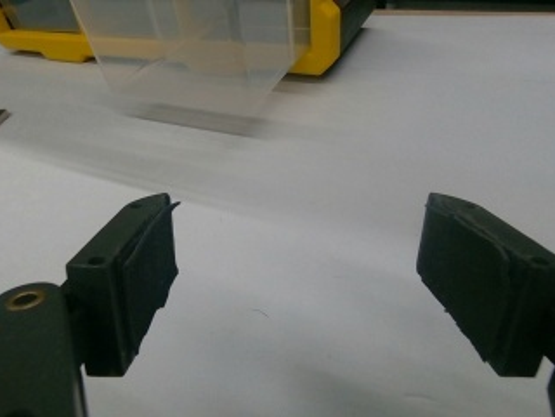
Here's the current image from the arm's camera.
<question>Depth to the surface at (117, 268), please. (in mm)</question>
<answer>Its depth is about 69 mm.</answer>
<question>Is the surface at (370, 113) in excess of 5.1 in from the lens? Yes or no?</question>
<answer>yes</answer>
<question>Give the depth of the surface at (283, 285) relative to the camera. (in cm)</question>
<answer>Maybe 15.9 cm.</answer>
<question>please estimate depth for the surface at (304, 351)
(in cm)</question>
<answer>It's about 13.7 cm away.</answer>
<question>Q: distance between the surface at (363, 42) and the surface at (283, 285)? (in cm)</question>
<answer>28.6 cm or so.</answer>
